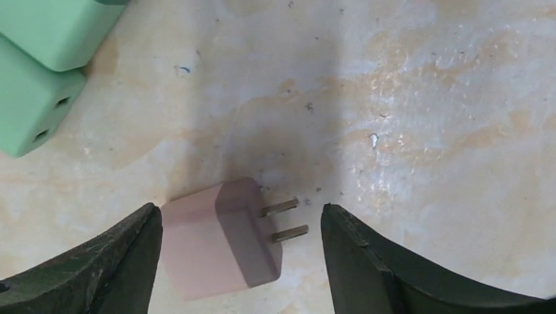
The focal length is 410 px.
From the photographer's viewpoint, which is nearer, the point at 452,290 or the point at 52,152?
the point at 452,290

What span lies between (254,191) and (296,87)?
47 mm

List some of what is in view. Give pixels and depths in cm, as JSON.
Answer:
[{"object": "mauve-pink plug", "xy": [222, 240], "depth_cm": 15.8}]

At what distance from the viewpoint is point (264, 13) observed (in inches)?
6.20

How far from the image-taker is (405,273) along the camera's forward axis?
0.085 meters

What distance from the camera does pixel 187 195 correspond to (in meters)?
0.183

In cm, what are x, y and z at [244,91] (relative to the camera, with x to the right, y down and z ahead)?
(-1.4, -2.7, 16.7)

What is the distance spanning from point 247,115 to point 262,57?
0.96 inches

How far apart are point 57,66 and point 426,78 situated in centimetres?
14.0

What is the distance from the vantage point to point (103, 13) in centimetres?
13.9

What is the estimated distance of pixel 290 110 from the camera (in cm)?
16.9

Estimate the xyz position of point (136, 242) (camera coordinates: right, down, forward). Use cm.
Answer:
(-4.0, 2.4, 11.3)

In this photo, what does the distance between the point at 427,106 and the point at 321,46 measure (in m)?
0.049

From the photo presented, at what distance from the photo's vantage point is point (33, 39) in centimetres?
13.8

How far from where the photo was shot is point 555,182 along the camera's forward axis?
17.5 cm

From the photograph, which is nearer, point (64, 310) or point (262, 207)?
point (64, 310)

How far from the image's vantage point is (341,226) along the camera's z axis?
12.0 cm

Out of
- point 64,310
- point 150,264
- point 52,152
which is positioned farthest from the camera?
point 52,152
